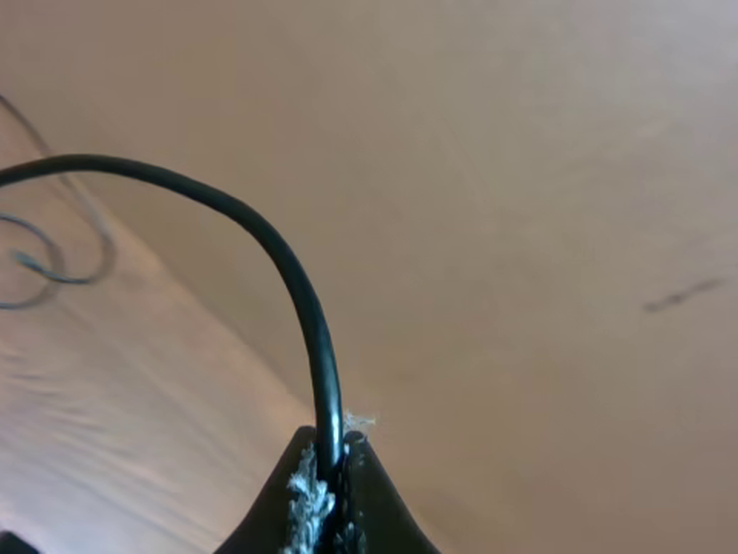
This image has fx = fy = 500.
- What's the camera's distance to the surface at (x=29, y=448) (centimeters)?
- 51.8cm
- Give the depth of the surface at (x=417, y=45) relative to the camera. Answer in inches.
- 20.5in
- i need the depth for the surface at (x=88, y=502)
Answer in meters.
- 0.536m
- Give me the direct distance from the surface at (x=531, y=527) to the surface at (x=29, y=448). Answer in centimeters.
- 75.0cm
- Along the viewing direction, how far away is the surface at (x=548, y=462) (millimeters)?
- 755mm
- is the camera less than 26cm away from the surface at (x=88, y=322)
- No
